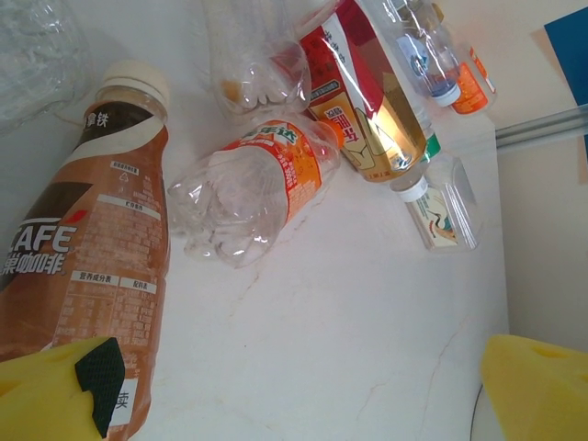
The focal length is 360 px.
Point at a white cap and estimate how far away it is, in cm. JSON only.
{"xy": [133, 73], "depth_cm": 16.8}
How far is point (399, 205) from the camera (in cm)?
39.3
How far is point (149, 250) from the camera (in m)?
0.140
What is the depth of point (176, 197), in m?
0.172
